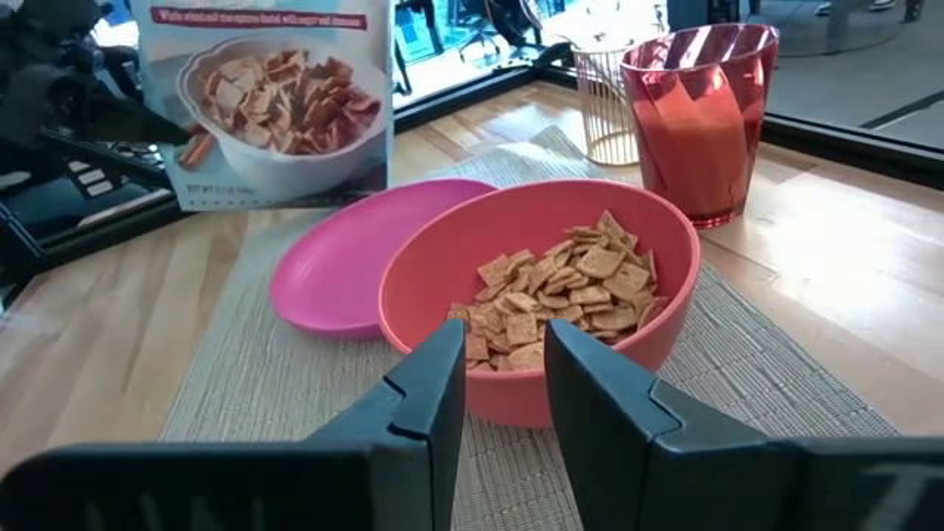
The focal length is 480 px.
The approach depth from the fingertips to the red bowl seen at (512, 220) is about 17.4 centimeters.
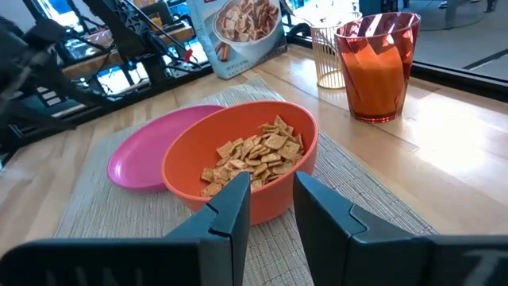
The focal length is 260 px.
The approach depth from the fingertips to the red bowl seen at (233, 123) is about 20.5 centimeters.
